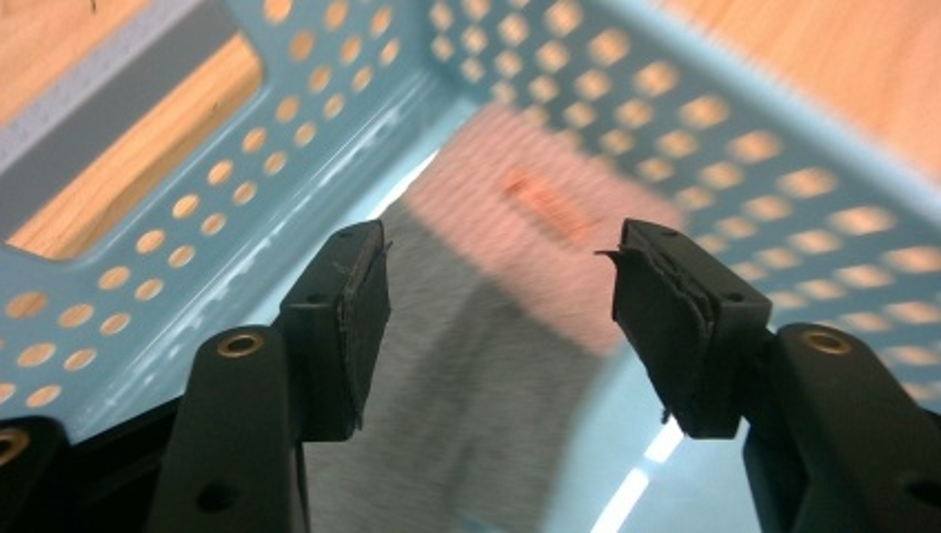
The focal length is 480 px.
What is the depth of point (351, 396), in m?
0.081
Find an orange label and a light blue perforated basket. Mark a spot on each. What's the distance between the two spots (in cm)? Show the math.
Orange label: at (533, 194), depth ≈ 15.8 cm
Light blue perforated basket: at (811, 212), depth ≈ 12.2 cm
Difference across the image ≈ 6.7 cm
Depth difference = 15.8 - 12.2 = 3.6 cm
Total distance = sqrt(difference across the image^2 + depth difference^2) = sqrt(6.7^2 + 3.6^2) = 7.6 cm
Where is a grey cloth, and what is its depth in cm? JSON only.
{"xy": [482, 378], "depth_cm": 15.6}
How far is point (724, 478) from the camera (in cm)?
17.7
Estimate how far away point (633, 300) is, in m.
0.100
